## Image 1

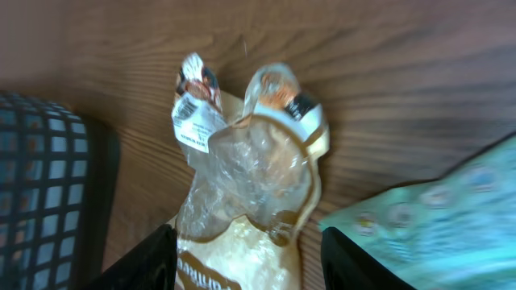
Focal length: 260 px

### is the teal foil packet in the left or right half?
Right.

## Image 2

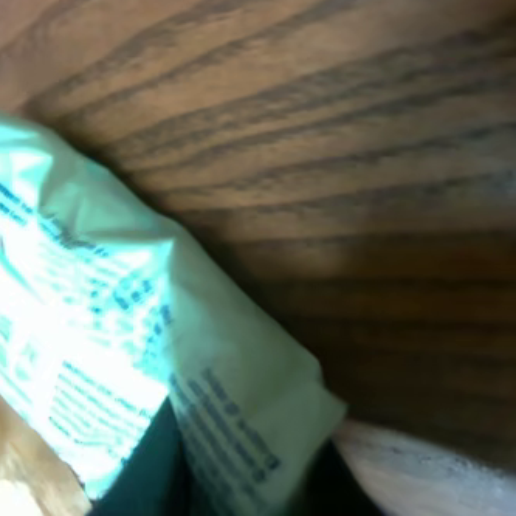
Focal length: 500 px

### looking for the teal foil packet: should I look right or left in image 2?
Left.

